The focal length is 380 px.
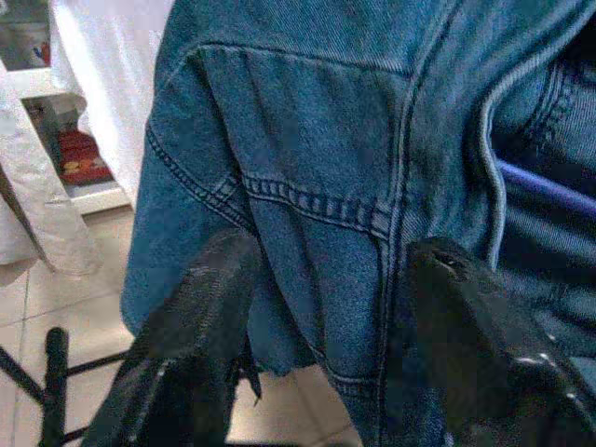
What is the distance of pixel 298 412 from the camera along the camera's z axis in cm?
78.2

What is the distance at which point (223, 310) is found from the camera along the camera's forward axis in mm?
70

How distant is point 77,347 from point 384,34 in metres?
0.94

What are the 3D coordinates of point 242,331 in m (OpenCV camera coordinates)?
(-0.012, 0.023, 0.082)

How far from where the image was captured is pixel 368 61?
0.12 m

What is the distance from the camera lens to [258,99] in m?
0.15

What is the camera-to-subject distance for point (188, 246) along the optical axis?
0.663 ft

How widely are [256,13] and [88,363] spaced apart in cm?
87.3

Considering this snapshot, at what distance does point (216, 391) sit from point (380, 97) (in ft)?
0.31

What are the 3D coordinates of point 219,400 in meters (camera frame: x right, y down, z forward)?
(-0.014, 0.032, 0.068)

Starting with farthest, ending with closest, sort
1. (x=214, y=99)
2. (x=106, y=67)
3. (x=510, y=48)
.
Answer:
(x=106, y=67) → (x=214, y=99) → (x=510, y=48)

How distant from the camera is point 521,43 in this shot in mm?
105

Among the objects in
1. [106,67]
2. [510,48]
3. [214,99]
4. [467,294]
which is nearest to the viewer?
[467,294]

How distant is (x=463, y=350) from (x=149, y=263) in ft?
0.60

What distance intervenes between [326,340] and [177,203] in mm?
102

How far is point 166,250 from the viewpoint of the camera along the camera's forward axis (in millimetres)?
206

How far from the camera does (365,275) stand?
133 millimetres

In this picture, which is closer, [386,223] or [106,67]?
[386,223]

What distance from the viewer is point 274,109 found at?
0.14 metres

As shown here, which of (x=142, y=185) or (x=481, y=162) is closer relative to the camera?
(x=481, y=162)

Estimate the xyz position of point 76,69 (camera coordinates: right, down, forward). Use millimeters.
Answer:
(-268, -187, 454)

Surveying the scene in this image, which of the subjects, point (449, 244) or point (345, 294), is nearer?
point (449, 244)

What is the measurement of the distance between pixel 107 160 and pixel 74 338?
1.718ft
